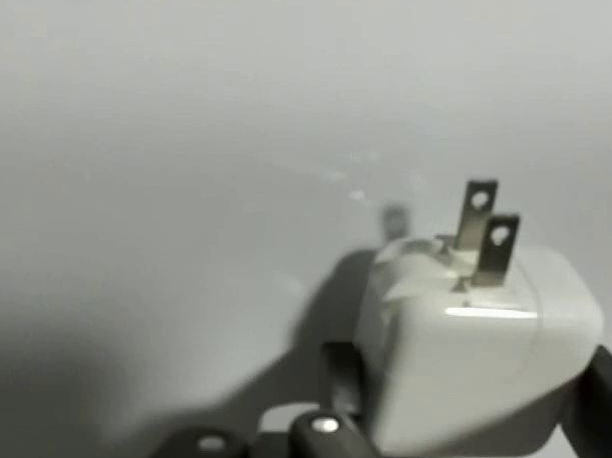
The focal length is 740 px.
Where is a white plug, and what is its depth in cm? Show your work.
Location: (487, 365)
Edges: (377, 251), (546, 439)
Apparent size = √((546 − 377)² + (439 − 251)²) = 253 px
Real size ≈ 5.3 cm
Distance = focal length × real size / apparent size = 740 × 5.3 / 253 = 15.5 cm
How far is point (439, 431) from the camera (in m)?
0.15
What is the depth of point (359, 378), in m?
0.15
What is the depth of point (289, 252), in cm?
16.5
